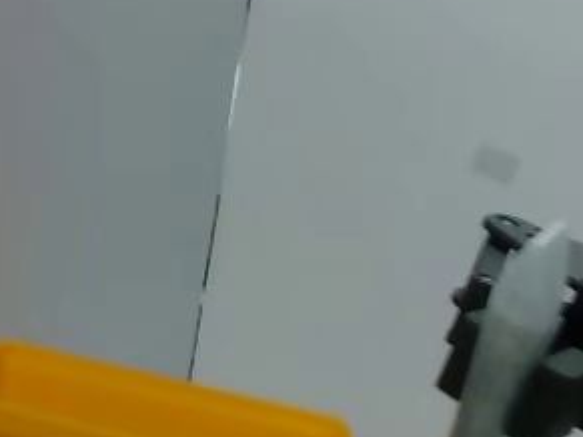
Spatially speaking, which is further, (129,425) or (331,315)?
(331,315)

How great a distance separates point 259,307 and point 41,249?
243 millimetres

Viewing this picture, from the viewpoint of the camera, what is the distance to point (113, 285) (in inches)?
31.62

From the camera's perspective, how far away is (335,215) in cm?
91.3

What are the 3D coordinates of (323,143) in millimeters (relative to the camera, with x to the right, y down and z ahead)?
(24, -56, 916)

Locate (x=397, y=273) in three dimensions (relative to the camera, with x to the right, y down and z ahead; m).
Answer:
(0.078, 0.041, 0.903)

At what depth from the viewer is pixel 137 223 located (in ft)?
2.69

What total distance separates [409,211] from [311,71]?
0.420 ft

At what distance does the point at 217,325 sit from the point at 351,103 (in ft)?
0.64

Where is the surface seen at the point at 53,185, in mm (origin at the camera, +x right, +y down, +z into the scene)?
(-142, -20, 722)

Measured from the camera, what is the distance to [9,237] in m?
0.69

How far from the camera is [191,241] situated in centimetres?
89.5

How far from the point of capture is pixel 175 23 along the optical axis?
32.69 inches

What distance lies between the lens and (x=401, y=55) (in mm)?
907

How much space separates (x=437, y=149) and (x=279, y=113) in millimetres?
121

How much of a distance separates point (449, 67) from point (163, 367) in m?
0.30

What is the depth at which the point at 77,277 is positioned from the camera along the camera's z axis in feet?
2.49

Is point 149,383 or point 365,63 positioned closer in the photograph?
point 149,383

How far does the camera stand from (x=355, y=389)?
0.91 metres

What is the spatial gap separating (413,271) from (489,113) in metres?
0.13
